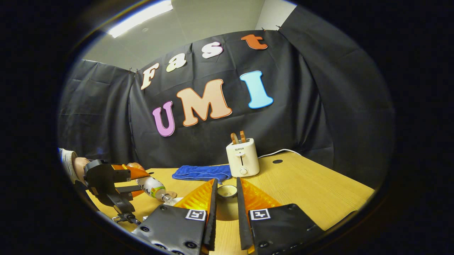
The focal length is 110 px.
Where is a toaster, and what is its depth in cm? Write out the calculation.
Position in the image: (243, 157)
Endpoints: (228, 161), (256, 155)
Size in the image = √((256 − 228)² + (161 − 155)²) = 29 px
True size ≈ 12.3 cm
Depth = focal length × true size ÷ size in the image = 110 × 12.3 ÷ 29 = 46.7 cm
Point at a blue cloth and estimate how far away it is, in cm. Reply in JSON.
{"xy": [202, 173], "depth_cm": 52.2}
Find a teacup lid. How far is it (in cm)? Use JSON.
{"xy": [227, 191], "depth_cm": 12.1}
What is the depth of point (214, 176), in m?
0.475
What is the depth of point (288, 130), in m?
0.640
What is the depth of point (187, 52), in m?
0.922
